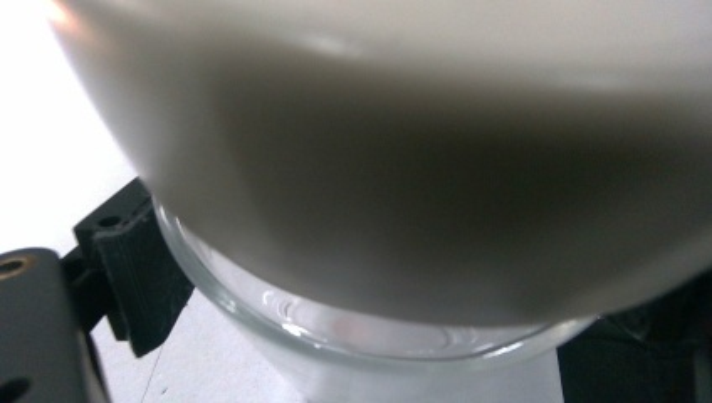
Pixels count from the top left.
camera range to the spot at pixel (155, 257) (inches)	2.9
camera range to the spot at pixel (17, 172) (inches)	8.9
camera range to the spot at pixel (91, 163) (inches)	9.1
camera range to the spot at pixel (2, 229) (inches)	8.1
